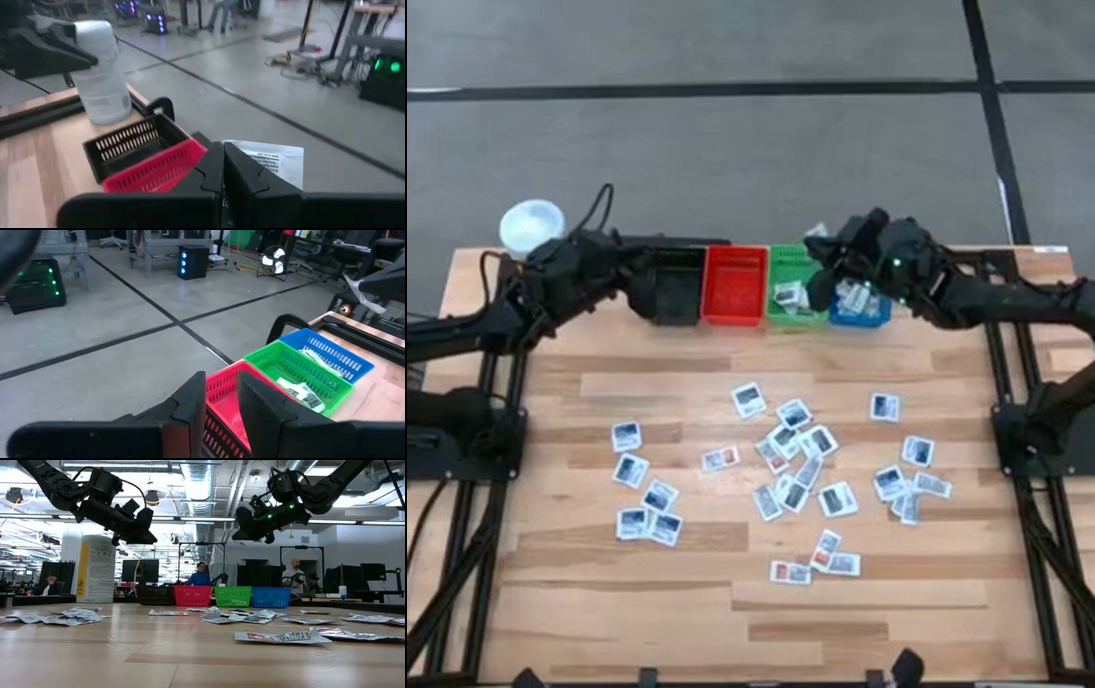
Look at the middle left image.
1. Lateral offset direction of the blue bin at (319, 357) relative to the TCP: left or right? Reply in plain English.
Hmm, right.
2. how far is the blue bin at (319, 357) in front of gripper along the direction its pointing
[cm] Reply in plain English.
About 33.4 centimetres, forward only.
